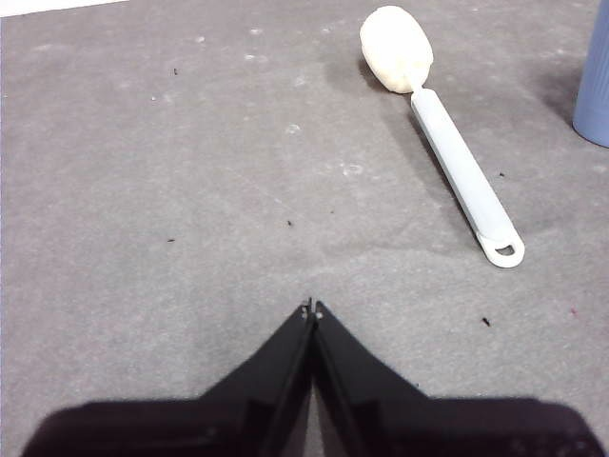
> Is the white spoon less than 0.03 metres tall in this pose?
no
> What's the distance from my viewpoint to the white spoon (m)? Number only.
0.358
